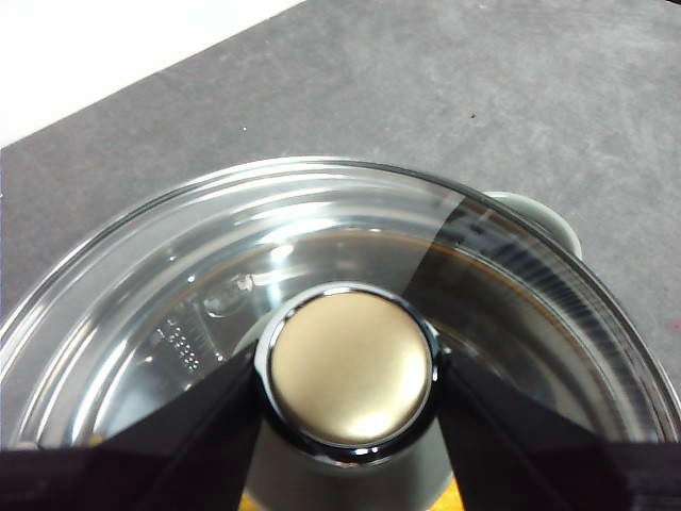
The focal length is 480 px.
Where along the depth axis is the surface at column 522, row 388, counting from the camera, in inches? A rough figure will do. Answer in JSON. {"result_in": 7}
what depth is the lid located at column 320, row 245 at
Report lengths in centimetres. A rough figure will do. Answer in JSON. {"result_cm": 20}
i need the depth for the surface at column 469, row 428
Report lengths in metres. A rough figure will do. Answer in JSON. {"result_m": 0.10}
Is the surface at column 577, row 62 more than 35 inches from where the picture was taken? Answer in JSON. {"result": false}
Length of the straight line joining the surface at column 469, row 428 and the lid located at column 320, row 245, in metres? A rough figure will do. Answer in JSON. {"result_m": 0.12}
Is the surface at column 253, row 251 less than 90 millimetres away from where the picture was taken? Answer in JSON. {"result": false}
